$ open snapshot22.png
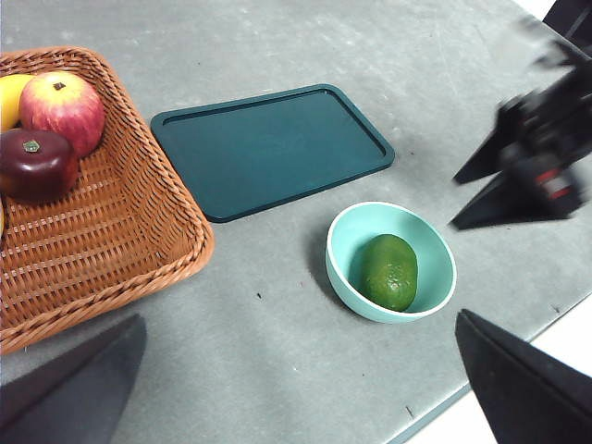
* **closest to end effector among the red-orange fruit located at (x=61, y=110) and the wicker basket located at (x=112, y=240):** wicker basket
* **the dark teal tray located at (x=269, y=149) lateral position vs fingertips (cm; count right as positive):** -4.0
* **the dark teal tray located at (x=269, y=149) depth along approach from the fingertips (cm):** 38.6
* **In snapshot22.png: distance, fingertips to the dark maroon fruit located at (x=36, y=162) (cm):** 30.3
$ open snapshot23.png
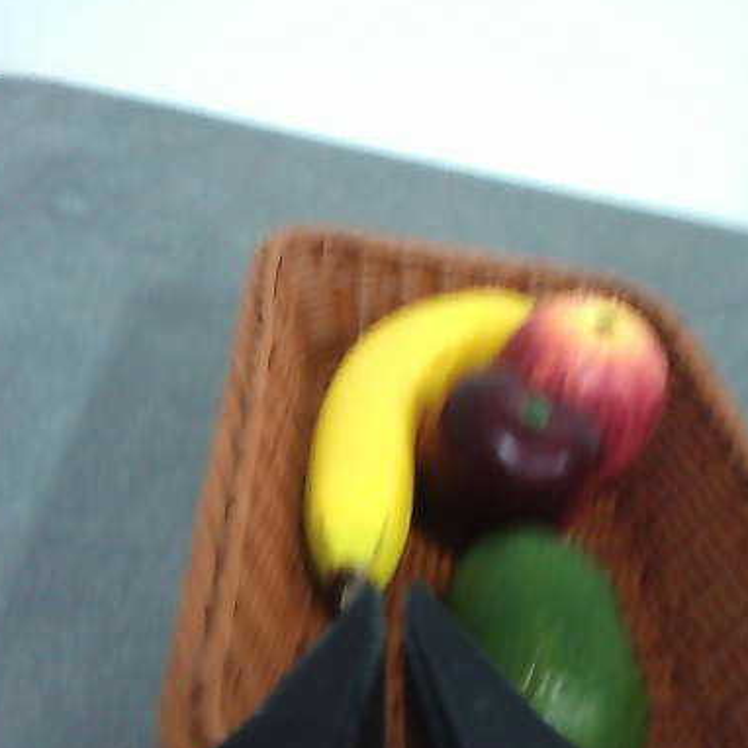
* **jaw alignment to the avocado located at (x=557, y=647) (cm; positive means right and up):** (+4.1, -7.0)
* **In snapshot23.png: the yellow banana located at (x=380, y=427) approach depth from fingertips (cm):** 17.7
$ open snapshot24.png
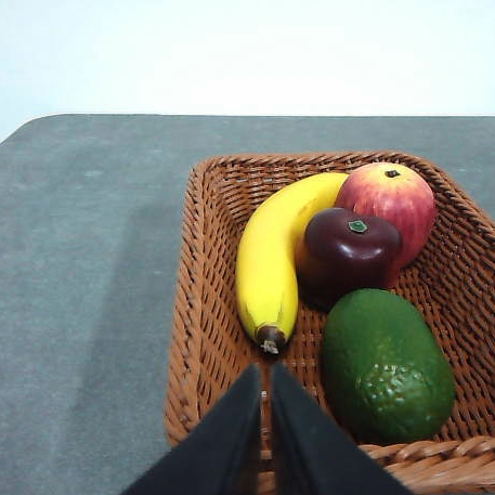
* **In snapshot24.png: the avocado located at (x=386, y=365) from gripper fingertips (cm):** 10.6
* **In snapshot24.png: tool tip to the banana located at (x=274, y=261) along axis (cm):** 16.4
